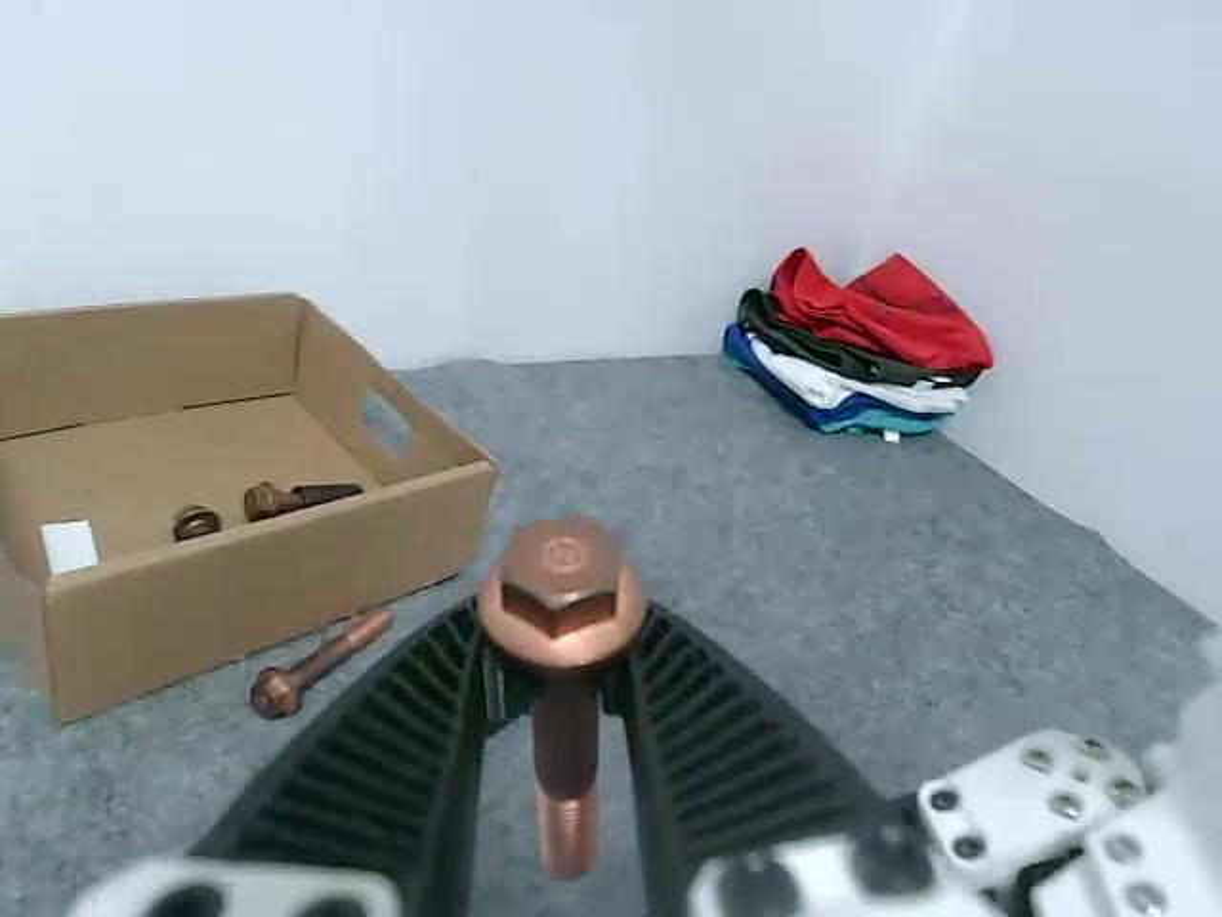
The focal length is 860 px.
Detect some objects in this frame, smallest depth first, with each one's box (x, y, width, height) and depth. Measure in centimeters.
- brown cardboard box: [0, 294, 496, 426]; 45.1 cm
- white folded cloth: [748, 334, 222, 81]; 67.8 cm
- blue folded cloth: [722, 323, 225, 113]; 70.0 cm
- red folded cloth: [771, 248, 222, 123]; 73.2 cm
- dark green folded cloth: [739, 288, 241, 100]; 74.0 cm

